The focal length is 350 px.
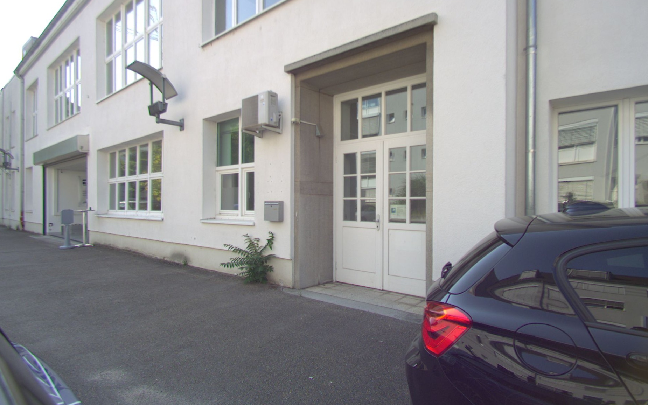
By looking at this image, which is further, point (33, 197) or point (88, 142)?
point (33, 197)

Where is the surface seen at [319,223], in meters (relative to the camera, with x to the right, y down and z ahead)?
(-0.09, 0.33, 5.85)

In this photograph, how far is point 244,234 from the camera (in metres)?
6.37

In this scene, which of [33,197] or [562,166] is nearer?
[562,166]

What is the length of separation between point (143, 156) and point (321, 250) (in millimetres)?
8871

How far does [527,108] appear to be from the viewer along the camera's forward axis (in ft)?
13.1

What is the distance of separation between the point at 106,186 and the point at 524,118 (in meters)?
12.4

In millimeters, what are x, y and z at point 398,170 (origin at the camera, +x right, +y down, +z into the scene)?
(1130, -472, 5331)

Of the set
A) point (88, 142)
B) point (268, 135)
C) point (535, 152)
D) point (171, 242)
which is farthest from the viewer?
point (88, 142)

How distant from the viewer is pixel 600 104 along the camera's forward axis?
3.92 metres

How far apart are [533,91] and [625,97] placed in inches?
37.1

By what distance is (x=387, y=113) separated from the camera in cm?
543

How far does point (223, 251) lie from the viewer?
22.5ft

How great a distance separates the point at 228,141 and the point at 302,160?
2.96m

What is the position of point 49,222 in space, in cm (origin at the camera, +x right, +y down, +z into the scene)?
(-1292, 93, 1636)

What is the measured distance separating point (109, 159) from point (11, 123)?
49.2 ft

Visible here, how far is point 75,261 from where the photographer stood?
8617 mm

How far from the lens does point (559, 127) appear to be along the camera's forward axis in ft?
13.3

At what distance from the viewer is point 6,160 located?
20.8 metres

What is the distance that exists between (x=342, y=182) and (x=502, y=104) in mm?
2899

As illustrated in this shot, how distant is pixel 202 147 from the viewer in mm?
7334

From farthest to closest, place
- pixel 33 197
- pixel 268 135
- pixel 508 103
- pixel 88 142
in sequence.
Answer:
pixel 33 197, pixel 88 142, pixel 268 135, pixel 508 103

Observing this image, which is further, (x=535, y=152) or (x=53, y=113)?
(x=53, y=113)
